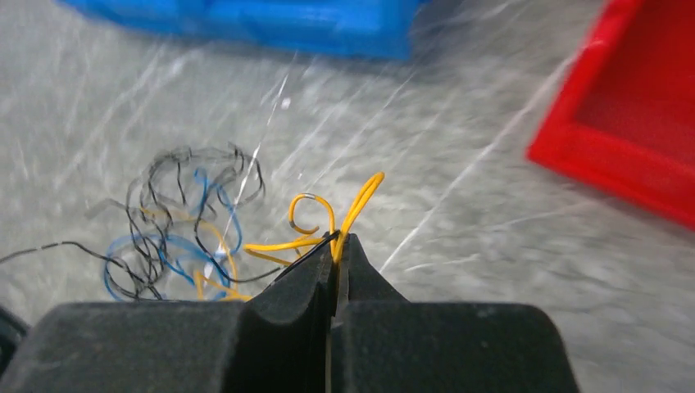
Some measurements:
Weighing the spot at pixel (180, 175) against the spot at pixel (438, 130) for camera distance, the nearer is the spot at pixel (438, 130).
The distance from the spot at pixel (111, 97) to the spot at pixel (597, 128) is 398 millimetres.
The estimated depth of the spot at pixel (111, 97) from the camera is 334 millimetres.
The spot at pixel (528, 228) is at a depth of 213 millimetres.
